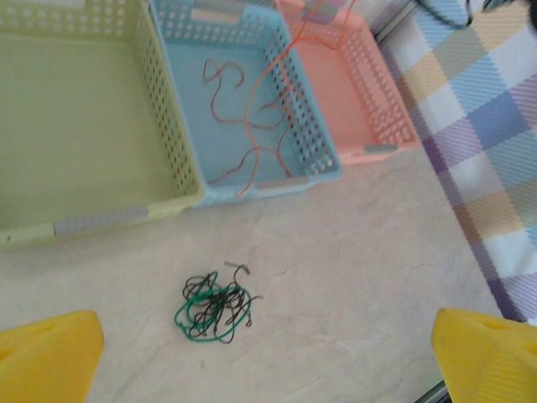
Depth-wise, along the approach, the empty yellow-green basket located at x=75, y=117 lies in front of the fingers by 33.9 centimeters.
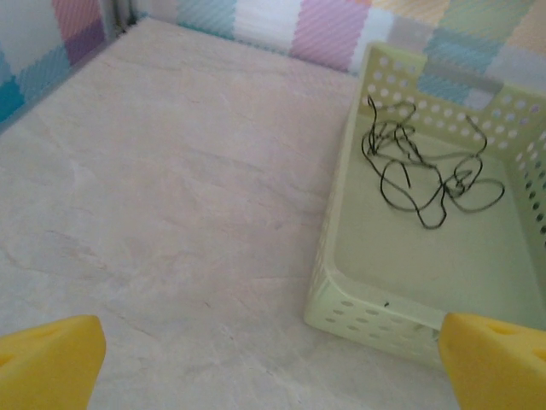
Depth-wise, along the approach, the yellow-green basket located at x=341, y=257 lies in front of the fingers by 15.4 centimeters.
